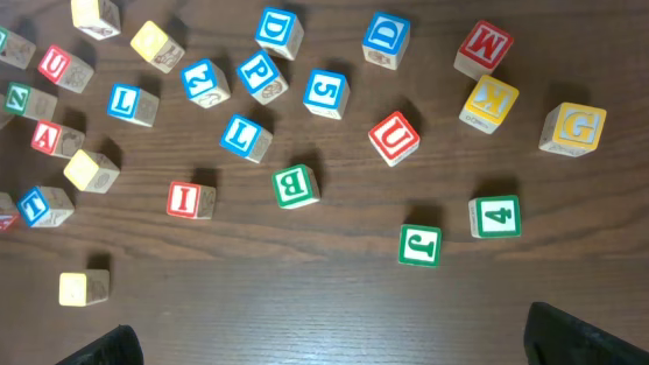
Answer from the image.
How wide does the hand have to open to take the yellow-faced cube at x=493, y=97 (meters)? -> Roughly 0.030 m.
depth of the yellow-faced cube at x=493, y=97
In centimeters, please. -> Roughly 28.4 cm.
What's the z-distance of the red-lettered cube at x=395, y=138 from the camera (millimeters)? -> Roughly 297 mm.
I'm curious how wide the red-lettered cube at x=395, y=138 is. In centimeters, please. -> Roughly 3.1 cm.
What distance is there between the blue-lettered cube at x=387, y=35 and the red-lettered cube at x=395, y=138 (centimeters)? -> Roughly 8.3 cm.
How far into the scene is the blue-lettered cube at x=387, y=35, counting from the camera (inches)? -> Roughly 11.9 in.
